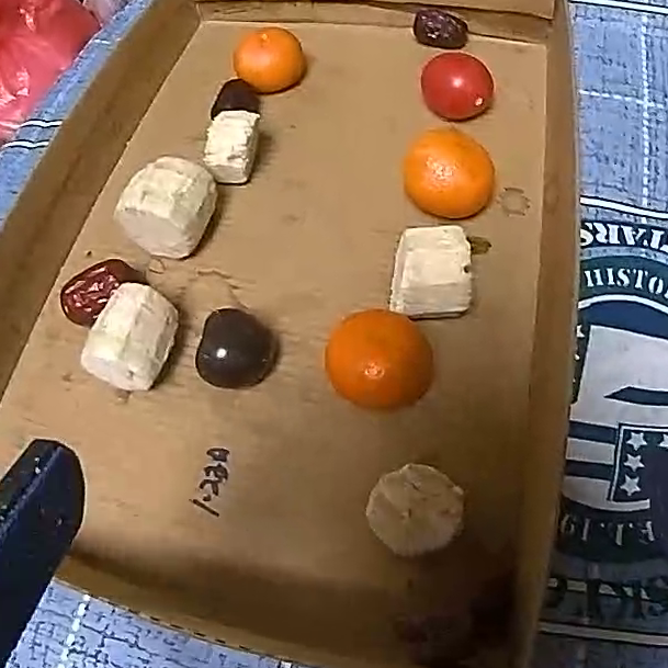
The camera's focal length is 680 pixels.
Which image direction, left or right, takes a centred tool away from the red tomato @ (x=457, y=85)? left
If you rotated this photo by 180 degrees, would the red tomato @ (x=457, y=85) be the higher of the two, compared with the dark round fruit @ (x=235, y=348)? no
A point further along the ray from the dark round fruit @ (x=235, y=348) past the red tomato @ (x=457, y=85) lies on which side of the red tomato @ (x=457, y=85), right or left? right
